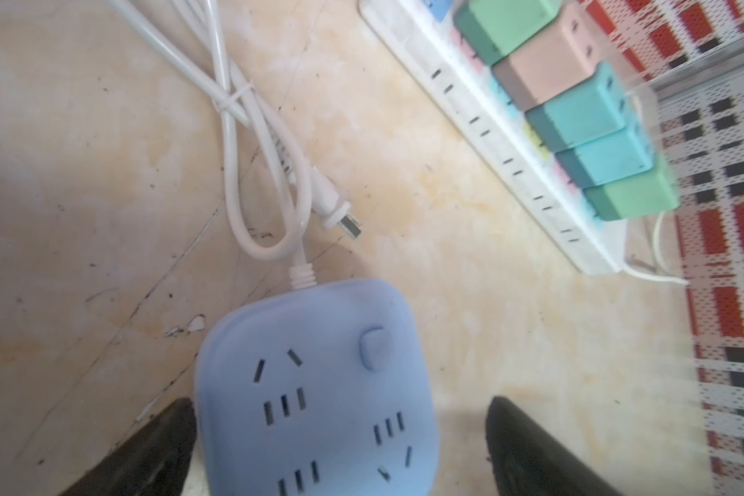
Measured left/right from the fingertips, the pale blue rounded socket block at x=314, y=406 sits 0.9 cm to the left.
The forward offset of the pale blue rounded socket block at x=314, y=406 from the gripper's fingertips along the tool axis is 1.4 cm.
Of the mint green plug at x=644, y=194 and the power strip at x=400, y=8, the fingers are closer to the power strip.
